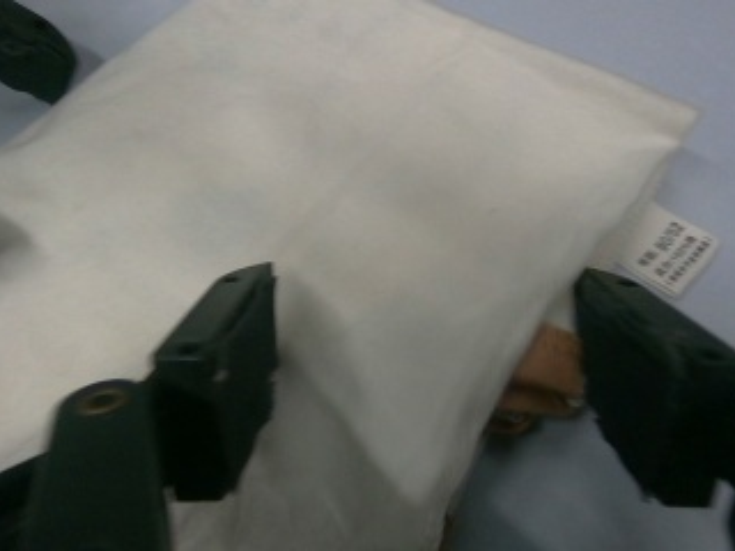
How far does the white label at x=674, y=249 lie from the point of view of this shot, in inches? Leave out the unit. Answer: 4.5
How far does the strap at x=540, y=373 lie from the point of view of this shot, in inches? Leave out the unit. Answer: 3.5
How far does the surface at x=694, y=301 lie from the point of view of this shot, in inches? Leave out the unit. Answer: 4.3
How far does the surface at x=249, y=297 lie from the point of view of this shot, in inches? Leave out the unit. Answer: 3.1
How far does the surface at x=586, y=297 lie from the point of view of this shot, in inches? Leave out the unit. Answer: 3.3
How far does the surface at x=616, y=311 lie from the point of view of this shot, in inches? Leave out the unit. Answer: 2.9
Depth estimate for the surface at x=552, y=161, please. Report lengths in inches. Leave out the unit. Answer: 4.4
